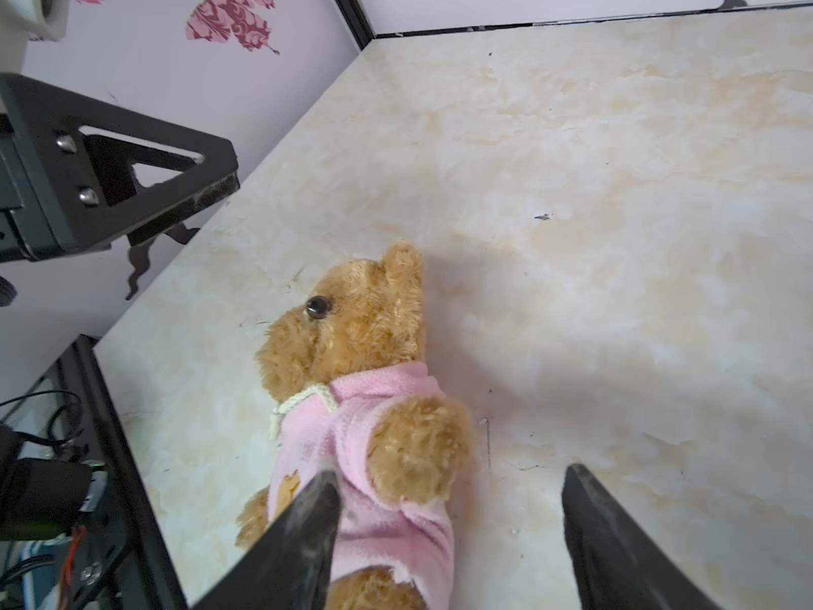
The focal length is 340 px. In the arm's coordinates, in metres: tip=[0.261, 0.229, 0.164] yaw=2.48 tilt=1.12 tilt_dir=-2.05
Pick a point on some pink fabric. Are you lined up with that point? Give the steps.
Pink fabric: at (397, 537)
Where the gripper would land if it went straight down: (534, 518)
Offset right in the image ~ -0.054 m
Offset up in the image ~ -0.009 m
Image right, in the arm's axes = (cos(yaw), sin(yaw)) = (cos(2.48), sin(2.48)) = (-0.789, 0.614)
Image up, in the arm's axes = (-sin(yaw), cos(yaw)) = (-0.614, -0.789)
Move = offset right * image right + offset up * image up = -0.054 * (-0.789, 0.614) + (-0.009) * (-0.614, -0.789) = (0.048, -0.026) m
New position = tip + move = (0.261, 0.229) + (0.048, -0.026) = (0.309, 0.203) m
Distance to move = sqrt(0.048**2 + (-0.026)**2) = 0.055 m
Lined up (within 0.02 m)? 0.055 >= 0.02, so no
